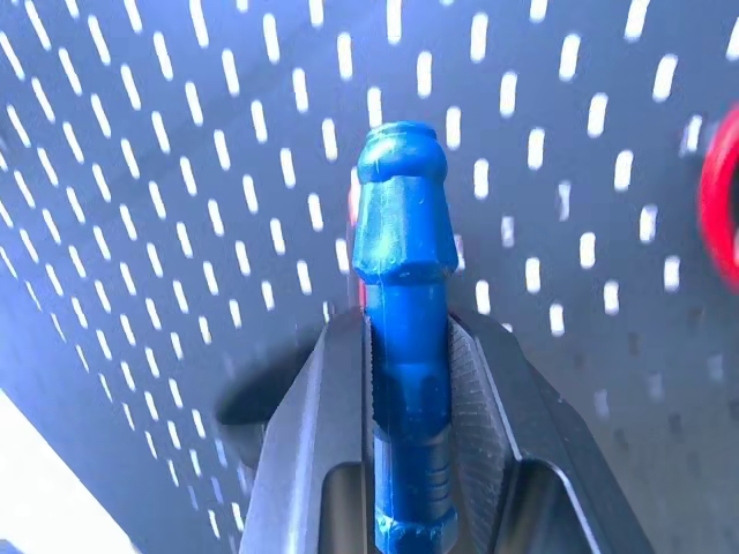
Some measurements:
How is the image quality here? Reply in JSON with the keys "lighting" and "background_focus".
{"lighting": "bright, with an overexposed area at the lower left", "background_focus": "somewhat blurry"}
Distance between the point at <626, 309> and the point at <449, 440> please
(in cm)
9.0
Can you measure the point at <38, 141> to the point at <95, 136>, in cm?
2.7
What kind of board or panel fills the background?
A dark pegboard with slotted holes
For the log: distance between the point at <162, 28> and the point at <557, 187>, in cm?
14.1
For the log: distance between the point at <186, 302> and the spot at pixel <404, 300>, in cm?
12.3
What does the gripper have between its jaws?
A shiny blue, handle-like object
